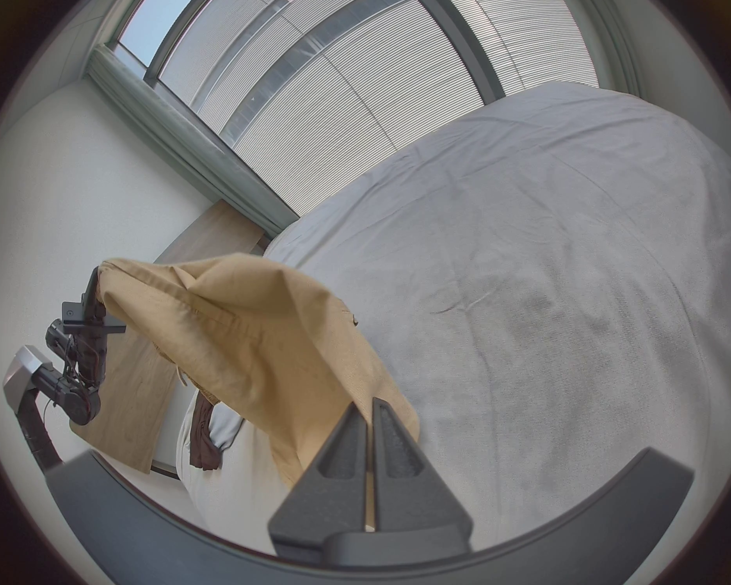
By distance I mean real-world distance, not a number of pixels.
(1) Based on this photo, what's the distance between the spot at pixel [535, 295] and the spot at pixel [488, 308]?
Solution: 5.2 cm
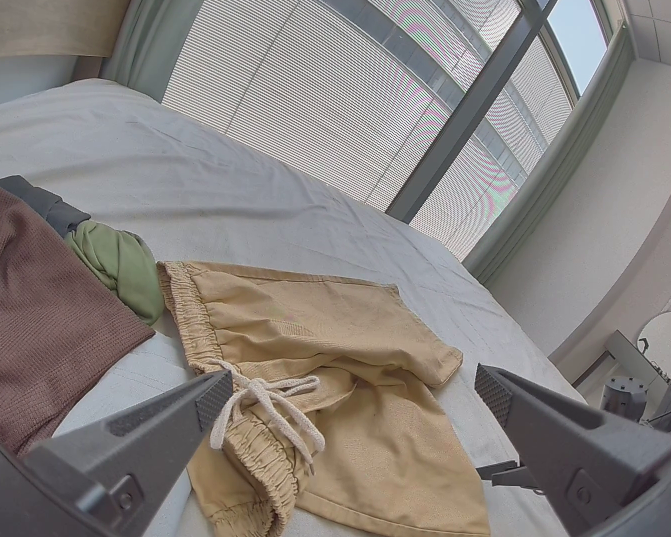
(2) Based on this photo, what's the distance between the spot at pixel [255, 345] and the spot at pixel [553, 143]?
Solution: 218.9 cm
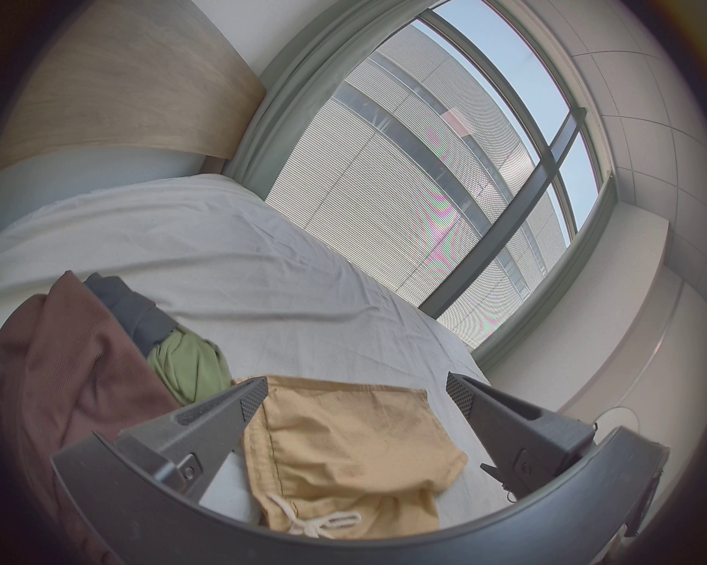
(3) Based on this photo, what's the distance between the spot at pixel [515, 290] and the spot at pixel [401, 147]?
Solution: 150.5 cm
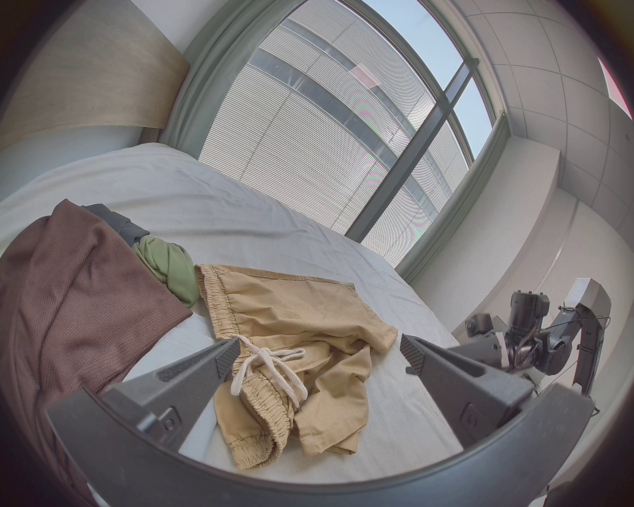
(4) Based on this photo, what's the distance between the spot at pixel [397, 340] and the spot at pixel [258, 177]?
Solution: 116.4 cm
